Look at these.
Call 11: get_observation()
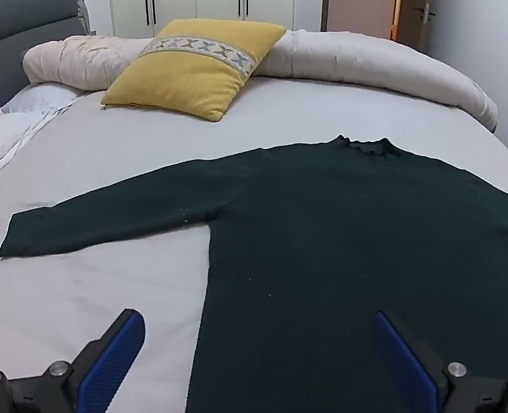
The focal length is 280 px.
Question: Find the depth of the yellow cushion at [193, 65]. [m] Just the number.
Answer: 0.59

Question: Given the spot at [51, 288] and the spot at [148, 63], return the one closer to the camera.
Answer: spot at [51, 288]

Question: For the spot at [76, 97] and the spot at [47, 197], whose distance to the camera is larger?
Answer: spot at [76, 97]

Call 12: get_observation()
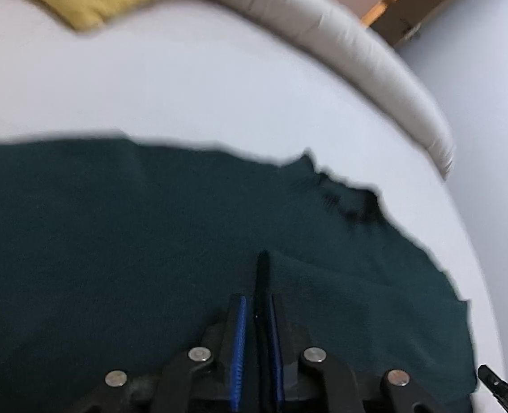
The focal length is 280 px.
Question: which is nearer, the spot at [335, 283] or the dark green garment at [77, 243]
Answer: dark green garment at [77, 243]

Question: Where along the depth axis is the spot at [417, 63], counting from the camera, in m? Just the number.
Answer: 1.54

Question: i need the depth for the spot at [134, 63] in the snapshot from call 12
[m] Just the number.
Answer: 0.21

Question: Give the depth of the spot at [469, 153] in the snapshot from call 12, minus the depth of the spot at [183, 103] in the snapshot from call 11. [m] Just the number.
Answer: 0.55

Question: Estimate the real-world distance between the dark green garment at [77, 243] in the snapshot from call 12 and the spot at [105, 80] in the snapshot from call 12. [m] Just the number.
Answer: 0.14

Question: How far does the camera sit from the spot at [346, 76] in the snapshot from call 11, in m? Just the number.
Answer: 0.76

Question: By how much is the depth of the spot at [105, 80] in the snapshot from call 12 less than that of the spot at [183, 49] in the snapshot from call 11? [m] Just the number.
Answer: 0.43

